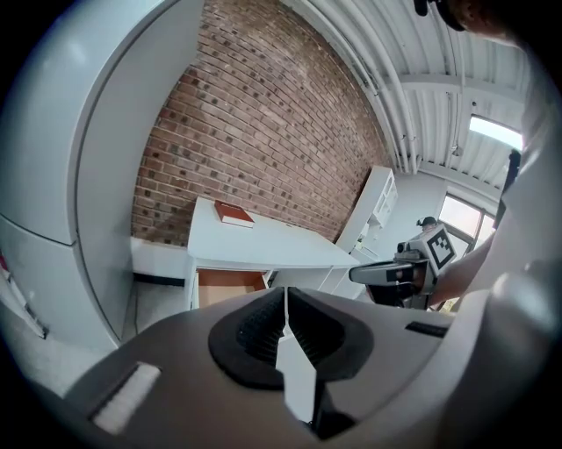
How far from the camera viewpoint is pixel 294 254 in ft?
2.111

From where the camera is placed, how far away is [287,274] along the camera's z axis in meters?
1.216

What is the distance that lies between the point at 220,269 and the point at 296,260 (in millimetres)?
320

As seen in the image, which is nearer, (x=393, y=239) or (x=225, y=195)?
(x=225, y=195)

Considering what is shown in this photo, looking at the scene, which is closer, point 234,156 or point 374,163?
point 234,156

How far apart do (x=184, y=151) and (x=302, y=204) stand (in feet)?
3.375

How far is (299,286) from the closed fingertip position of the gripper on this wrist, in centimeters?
110.0

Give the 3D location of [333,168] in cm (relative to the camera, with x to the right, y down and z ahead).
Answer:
(52.3, -56.2, 128.8)

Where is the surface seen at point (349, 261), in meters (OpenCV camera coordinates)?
(0.530, 0.315, 0.969)

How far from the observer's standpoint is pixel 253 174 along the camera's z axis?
900 millimetres

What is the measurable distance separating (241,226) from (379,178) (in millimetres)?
1837

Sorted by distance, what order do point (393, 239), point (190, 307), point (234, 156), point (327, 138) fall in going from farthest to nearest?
point (393, 239), point (327, 138), point (234, 156), point (190, 307)

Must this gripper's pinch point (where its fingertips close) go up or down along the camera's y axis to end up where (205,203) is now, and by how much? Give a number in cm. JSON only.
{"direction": "up", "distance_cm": 16.8}

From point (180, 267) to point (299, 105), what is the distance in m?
1.528

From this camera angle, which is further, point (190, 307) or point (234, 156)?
point (234, 156)

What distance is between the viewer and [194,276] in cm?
39.4

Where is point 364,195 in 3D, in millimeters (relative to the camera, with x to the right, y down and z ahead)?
(1113, -360, 1631)

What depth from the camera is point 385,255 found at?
2.075 m

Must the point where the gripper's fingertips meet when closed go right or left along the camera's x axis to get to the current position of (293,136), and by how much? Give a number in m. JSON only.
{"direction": "right", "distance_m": 0.074}

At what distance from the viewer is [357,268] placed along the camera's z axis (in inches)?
7.93

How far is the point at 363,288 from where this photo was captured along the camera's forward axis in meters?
1.534

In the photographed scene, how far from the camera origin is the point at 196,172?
0.700 m

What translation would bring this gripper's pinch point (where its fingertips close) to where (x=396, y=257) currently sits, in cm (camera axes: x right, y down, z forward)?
(22.2, 1.8, 10.7)

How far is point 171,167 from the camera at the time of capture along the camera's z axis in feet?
1.991

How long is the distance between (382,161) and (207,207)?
255.7 cm

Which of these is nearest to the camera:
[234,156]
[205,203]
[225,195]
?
[205,203]

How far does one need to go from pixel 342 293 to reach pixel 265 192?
1606mm
